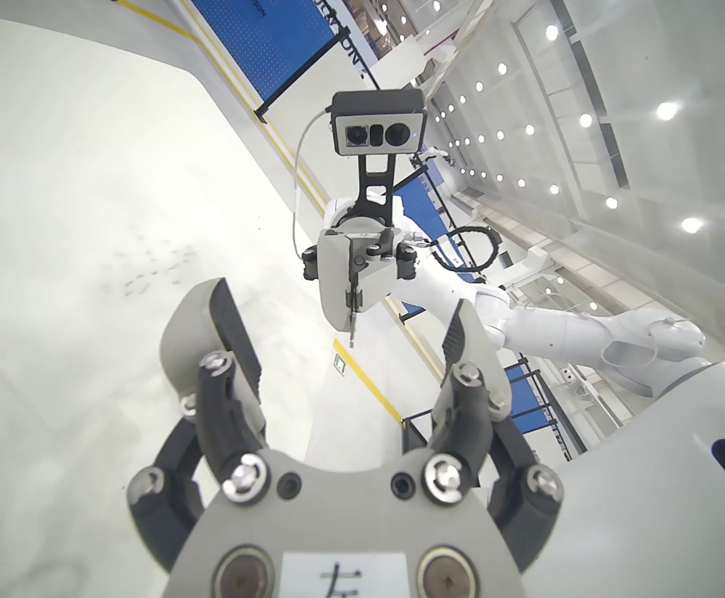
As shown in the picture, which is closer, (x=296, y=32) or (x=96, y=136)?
(x=96, y=136)

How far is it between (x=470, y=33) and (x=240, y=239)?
8.188 meters

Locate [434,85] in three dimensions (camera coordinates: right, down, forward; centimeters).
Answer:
(225.9, -589.5, 718.9)

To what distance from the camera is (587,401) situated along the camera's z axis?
4.810 meters

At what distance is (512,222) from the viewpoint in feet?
23.102

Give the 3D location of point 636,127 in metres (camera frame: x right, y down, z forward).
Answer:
(4.403, -2.684, 3.748)

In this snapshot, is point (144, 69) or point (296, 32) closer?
point (144, 69)

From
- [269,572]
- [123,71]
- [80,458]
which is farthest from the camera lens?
[123,71]

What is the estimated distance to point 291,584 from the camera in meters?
0.047

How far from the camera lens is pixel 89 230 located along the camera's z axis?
0.234m

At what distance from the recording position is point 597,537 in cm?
26.9

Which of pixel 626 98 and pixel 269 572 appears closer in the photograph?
pixel 269 572

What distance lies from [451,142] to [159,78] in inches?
356.04

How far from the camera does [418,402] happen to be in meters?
3.373

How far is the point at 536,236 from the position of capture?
6.446 metres

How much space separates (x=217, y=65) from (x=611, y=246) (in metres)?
7.163

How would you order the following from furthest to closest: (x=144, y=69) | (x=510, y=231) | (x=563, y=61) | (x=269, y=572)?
(x=510, y=231) → (x=563, y=61) → (x=144, y=69) → (x=269, y=572)

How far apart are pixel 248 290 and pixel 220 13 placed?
3.591 m

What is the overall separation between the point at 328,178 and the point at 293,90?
914 mm

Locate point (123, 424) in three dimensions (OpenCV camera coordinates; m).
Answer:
(-0.177, 0.096, 0.199)

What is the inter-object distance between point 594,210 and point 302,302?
726.7cm

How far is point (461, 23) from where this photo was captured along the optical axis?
17.873 ft

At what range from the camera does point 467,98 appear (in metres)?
7.095
